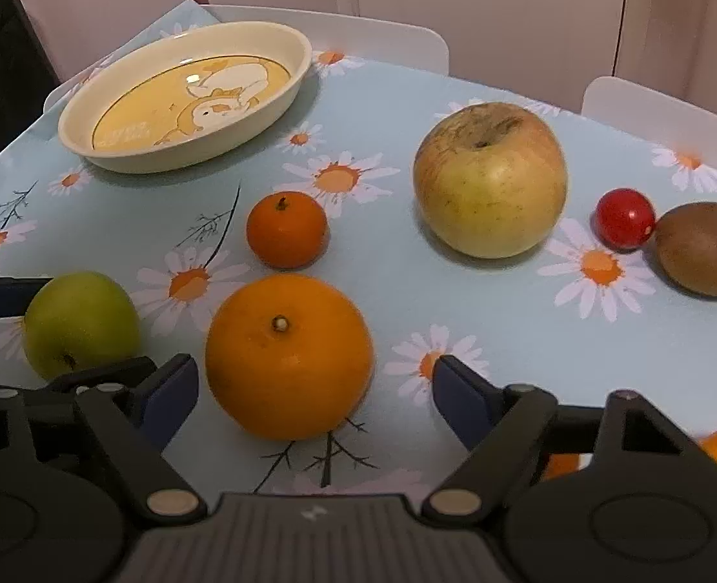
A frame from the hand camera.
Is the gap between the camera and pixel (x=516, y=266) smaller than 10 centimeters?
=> no
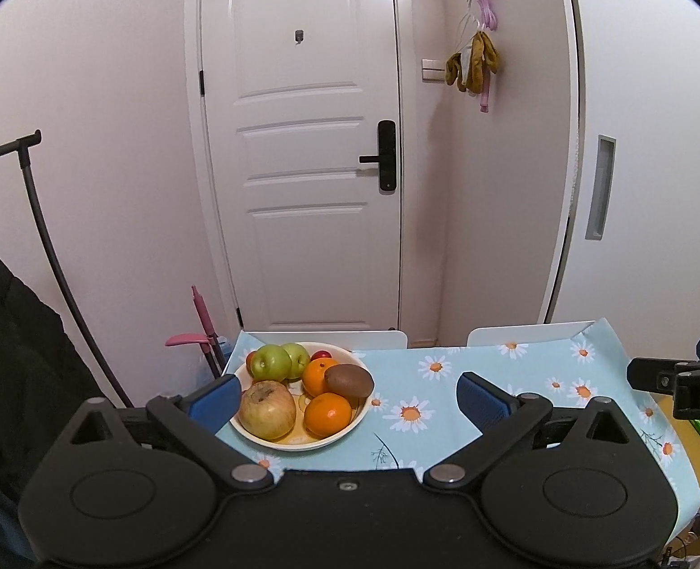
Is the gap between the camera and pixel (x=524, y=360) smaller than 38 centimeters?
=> no
